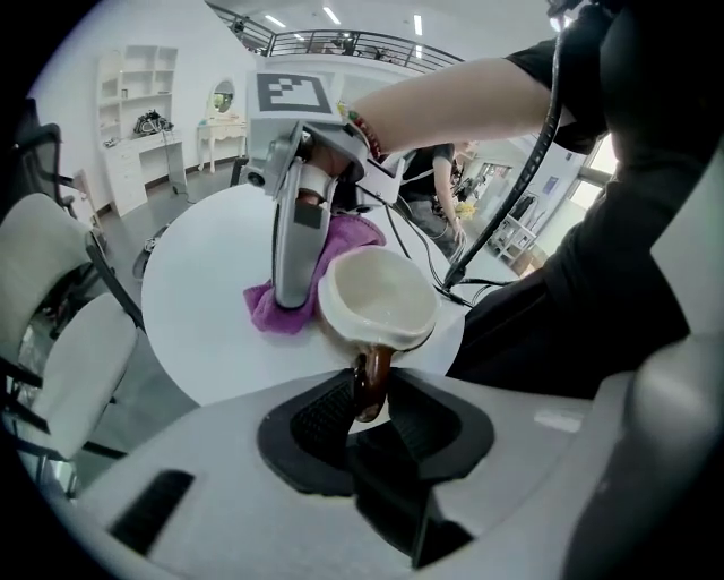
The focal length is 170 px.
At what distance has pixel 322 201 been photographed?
12.9 centimetres

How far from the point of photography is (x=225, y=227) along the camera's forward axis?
0.631ft

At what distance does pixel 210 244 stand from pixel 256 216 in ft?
0.285

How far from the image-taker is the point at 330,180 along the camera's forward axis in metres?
0.130

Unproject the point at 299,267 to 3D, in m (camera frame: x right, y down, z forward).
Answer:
(-0.055, -0.016, 0.129)

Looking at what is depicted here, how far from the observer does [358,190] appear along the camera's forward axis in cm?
15.8

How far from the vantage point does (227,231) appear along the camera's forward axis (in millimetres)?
190

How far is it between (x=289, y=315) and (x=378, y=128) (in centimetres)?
21.1

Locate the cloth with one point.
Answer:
(338, 240)

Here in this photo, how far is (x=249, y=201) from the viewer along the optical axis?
0.247 m

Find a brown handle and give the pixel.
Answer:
[370, 383]

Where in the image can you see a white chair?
(88,372)

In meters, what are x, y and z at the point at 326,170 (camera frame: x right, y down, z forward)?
(-0.036, -0.100, 0.127)

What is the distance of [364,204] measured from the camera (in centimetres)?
16.6

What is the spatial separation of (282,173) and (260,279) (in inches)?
4.49

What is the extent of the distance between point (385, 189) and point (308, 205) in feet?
0.307

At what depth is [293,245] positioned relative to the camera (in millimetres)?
121

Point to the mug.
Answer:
[379,298]
